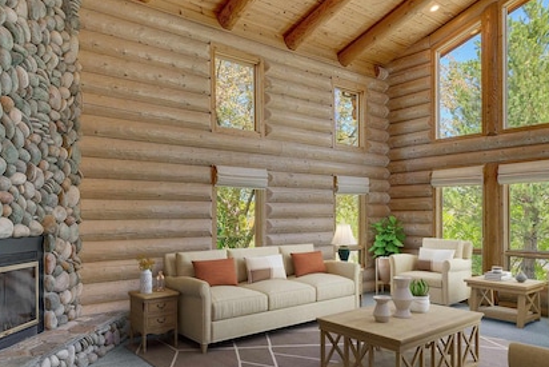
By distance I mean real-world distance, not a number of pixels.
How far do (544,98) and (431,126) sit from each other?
1.80 metres

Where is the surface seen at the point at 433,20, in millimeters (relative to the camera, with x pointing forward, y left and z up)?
(7738, -2678, 2742)

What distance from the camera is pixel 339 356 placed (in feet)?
14.8

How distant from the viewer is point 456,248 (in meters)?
7.22

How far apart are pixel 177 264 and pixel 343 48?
4.72 metres

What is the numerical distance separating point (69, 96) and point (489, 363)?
4.91 meters

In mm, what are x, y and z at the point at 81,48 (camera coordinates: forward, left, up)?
(4997, 2126, 1486)

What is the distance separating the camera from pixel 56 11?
4532 mm

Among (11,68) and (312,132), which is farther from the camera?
(312,132)

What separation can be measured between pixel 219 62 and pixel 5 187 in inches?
140

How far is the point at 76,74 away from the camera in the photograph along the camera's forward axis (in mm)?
4851

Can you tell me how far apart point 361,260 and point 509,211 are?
2.49 m

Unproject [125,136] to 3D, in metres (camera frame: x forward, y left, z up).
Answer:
(5.33, 1.74, 0.55)

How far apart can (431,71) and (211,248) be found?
4970mm

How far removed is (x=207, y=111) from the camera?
6.12m

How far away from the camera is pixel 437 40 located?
7932 millimetres

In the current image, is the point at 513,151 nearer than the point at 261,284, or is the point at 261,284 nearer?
the point at 261,284

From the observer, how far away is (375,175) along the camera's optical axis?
27.6ft

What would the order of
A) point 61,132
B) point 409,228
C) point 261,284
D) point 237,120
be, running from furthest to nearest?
point 409,228 > point 237,120 > point 261,284 > point 61,132

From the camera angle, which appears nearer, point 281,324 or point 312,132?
point 281,324

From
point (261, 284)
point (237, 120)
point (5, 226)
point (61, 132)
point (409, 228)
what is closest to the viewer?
point (5, 226)

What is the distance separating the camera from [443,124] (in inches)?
316

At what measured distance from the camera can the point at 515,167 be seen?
6.88 m
